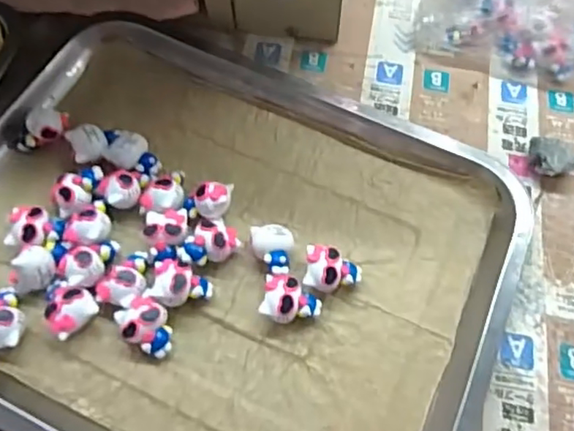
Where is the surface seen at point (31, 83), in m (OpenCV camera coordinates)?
(-0.175, -0.092, 0.398)

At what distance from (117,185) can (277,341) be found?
135 mm

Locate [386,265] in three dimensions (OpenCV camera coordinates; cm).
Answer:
(6.3, 3.1, 36.1)

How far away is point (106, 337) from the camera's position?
34.8cm

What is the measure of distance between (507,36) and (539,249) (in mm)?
172

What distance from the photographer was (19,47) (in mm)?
417

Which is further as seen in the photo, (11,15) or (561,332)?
(11,15)

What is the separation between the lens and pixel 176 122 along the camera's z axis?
1.315 ft

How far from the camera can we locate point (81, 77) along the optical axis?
406mm

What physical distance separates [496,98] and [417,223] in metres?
0.124

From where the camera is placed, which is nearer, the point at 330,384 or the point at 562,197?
the point at 330,384

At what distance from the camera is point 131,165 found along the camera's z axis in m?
0.373

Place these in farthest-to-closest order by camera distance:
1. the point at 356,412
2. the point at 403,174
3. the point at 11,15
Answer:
1. the point at 11,15
2. the point at 403,174
3. the point at 356,412

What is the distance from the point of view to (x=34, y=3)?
432 millimetres

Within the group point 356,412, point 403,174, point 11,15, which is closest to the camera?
point 356,412

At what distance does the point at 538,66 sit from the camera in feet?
1.350

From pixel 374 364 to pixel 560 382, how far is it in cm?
11.0

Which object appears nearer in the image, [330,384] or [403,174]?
[330,384]

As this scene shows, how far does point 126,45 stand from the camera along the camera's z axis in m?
0.415

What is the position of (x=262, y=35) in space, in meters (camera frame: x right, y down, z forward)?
(-0.019, -0.141, 0.434)

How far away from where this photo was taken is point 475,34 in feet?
1.349

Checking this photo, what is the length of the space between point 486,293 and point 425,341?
0.046 meters
